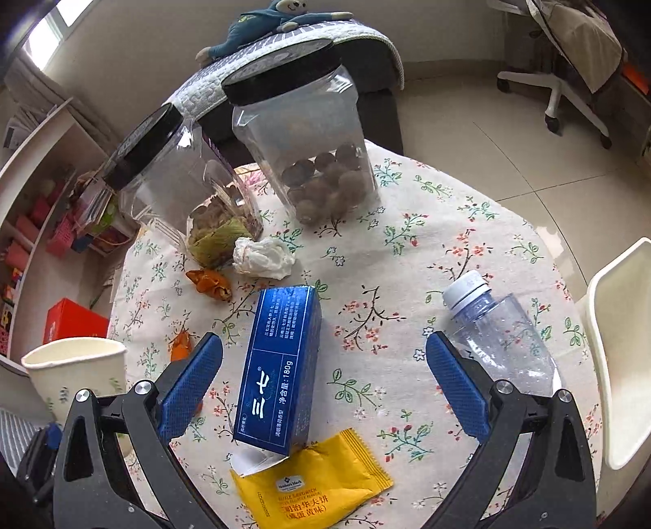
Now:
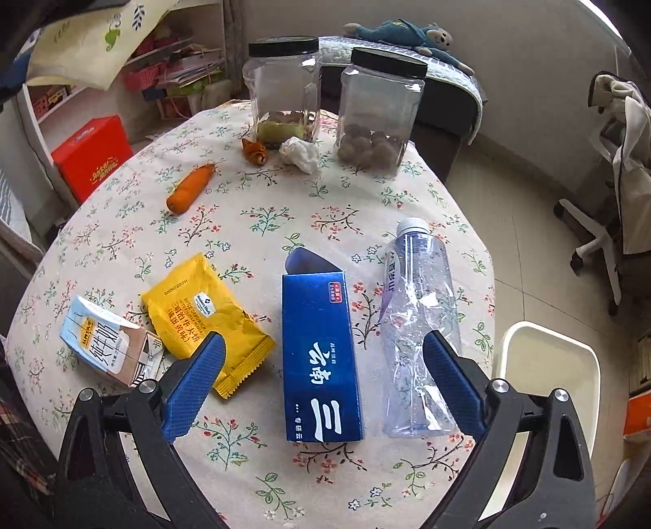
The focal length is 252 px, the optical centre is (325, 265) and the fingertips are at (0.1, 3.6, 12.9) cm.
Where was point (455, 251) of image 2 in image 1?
[504, 255]
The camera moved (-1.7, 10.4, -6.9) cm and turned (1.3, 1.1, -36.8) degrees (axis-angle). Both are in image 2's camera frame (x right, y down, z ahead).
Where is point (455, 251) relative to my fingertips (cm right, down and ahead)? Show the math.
Match in image 1: (504, 255)
Lens distortion: too large to triangulate
Estimated depth ≈ 25.0 cm
Right of the camera ≈ 14.3 cm
Down from the camera ≈ -1.6 cm
From the fingertips = (right, down, depth) − fingertips = (14.3, -1.6, 25.0) − (0.1, 3.6, 12.9) = (14.2, -5.2, 12.1) cm
Between the fingers? no
